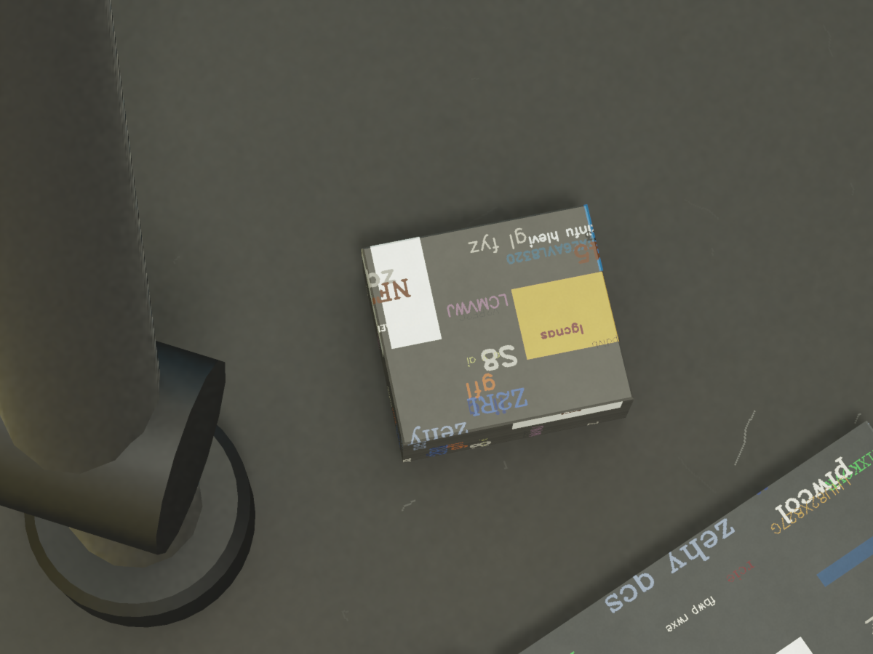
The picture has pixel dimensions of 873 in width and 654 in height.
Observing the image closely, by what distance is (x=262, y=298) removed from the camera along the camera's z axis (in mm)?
795

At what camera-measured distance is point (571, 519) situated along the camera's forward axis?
0.77 m

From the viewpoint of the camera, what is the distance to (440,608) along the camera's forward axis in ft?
2.51

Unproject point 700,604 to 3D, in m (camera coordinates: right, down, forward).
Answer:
(0.092, 0.097, 0.746)

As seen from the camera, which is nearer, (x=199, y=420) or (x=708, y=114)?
(x=199, y=420)

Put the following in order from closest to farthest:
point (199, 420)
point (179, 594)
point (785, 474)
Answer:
point (199, 420), point (179, 594), point (785, 474)

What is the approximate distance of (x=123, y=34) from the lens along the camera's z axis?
0.82m

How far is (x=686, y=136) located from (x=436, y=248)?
0.11 metres

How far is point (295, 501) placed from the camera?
2.541 ft

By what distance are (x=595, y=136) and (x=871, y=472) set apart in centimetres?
16.5

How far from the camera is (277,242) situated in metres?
0.80

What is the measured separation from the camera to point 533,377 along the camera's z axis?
757 mm

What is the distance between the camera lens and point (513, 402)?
754 millimetres

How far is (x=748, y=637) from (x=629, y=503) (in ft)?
0.22

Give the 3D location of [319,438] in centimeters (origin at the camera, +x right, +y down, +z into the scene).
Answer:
(-4.3, 4.1, 78.1)

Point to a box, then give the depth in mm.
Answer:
(496, 333), 761 mm

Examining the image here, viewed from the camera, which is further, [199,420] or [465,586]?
[465,586]

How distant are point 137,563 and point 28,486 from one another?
12.9 cm
